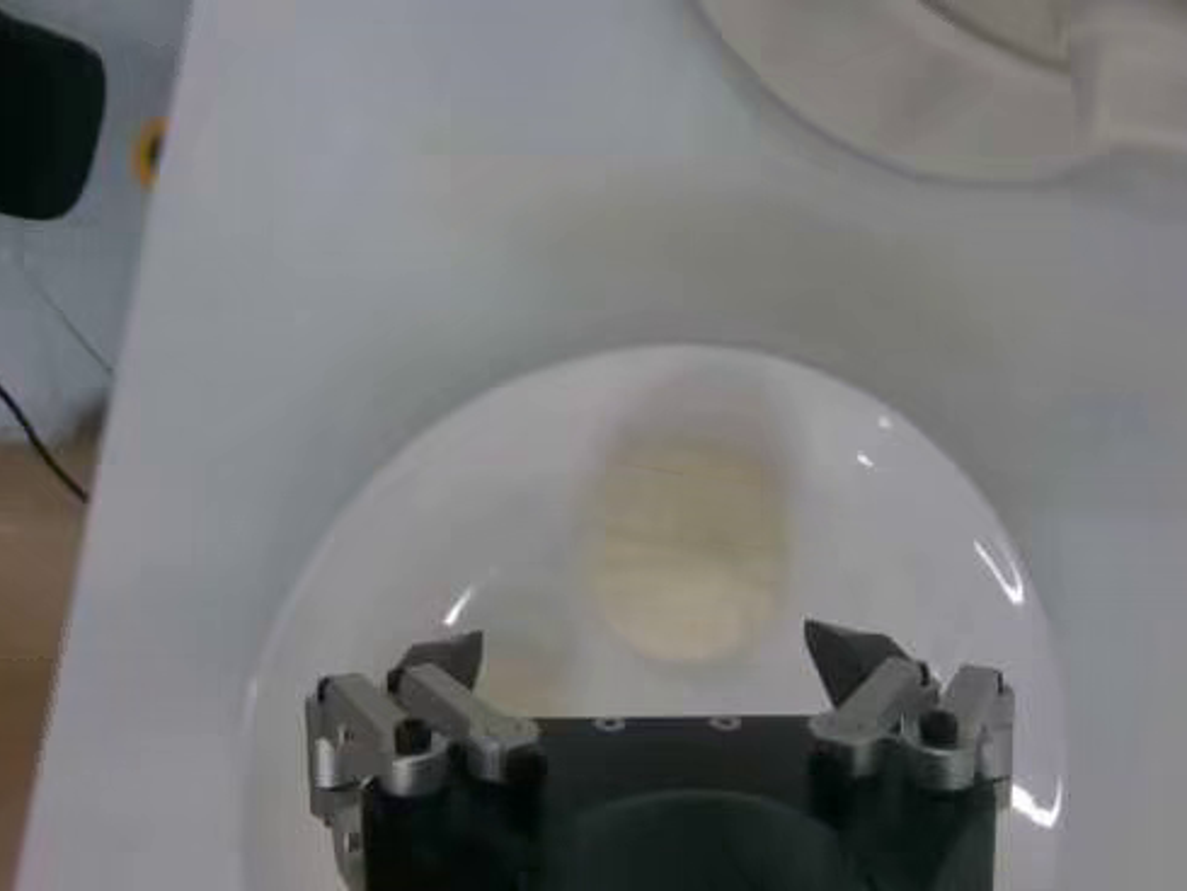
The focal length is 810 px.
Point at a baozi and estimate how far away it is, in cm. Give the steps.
Pixel: (679, 545)
Opposite edges: (684, 441), (684, 659)
Span in the image = 659 - 441 = 218 px
Actual span ~ 8.5 cm
Distance from the camera = focal length * actual span / span in the image = 810 * 8.5 / 218 = 31.6 cm
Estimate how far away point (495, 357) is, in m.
0.307
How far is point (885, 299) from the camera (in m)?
0.337
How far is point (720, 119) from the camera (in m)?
0.327
